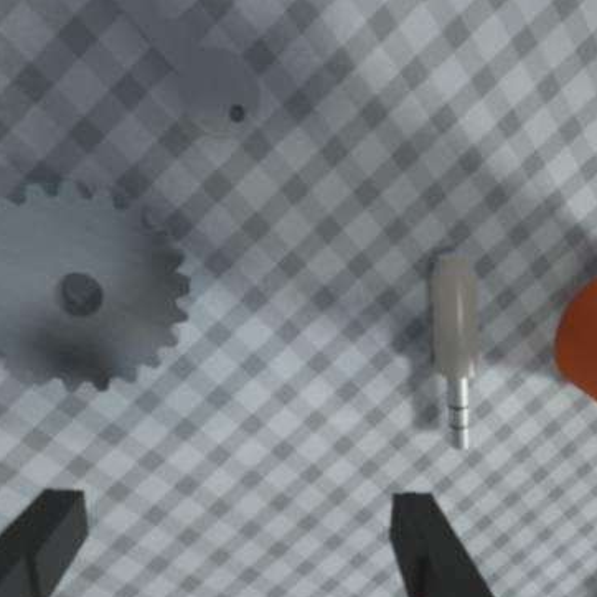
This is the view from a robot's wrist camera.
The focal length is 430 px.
How far apart are the plug at (455, 337) and the gear at (43, 304) in real space, point to point? In inches, please. Round it.
About 4 inches.
depth from camera for the gear at (43, 304)
In inches, please. Round it.
About 4 inches.
Which of the two, the point at (91, 235) or the plug at (455, 337), is further from the camera?
The plug at (455, 337).
